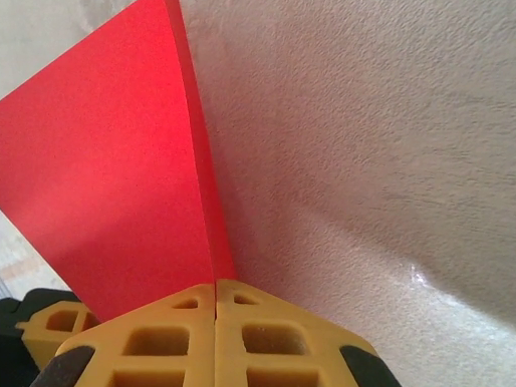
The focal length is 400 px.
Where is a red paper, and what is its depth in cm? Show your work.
Location: (89, 156)
Endpoints: (61, 56), (227, 241)
Size in pixels = sqrt((227 - 61)^2 + (241 - 56)^2) = 249 px
Actual size ≈ 8.0 cm
Depth = focal length * actual size / size in pixels = 400 * 8.0 / 249 = 12.9 cm
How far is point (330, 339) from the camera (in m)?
0.065
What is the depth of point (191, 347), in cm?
6.3
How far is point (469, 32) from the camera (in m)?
0.072
